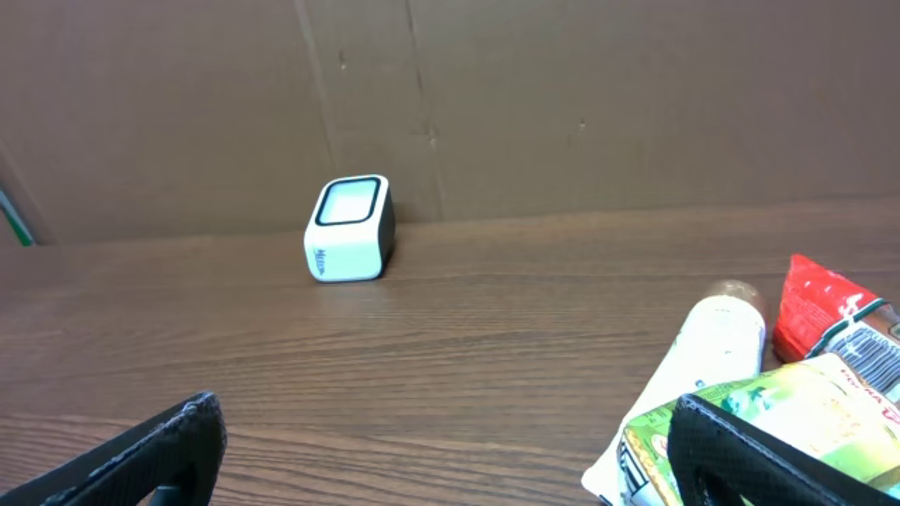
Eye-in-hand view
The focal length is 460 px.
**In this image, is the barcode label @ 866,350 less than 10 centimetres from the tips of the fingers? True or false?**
False

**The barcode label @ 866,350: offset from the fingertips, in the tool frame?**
Right: 24.4 centimetres, down: 9.1 centimetres and forward: 14.5 centimetres

